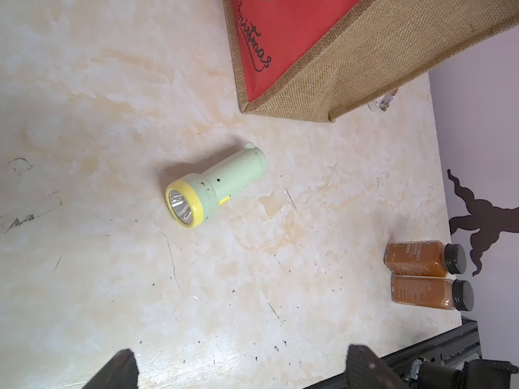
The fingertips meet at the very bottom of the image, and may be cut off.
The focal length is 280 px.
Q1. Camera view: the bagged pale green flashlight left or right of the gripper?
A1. left

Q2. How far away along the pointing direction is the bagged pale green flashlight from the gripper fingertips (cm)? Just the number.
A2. 17.2

